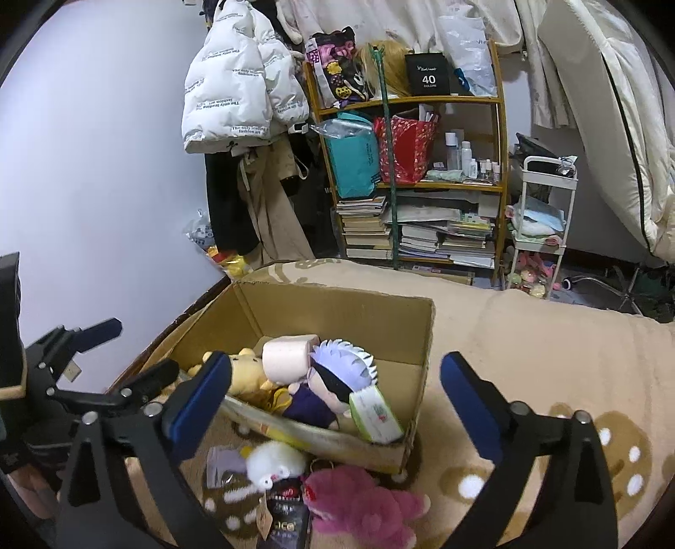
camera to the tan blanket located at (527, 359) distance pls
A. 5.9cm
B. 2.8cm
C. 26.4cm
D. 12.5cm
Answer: C.
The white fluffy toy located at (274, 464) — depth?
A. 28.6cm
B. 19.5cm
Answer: B.
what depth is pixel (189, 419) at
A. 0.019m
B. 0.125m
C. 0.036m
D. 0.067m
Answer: D.
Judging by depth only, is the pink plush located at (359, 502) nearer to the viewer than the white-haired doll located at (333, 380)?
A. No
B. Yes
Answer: B.
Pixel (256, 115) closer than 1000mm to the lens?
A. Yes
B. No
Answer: A.
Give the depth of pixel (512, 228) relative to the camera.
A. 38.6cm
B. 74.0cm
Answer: B.
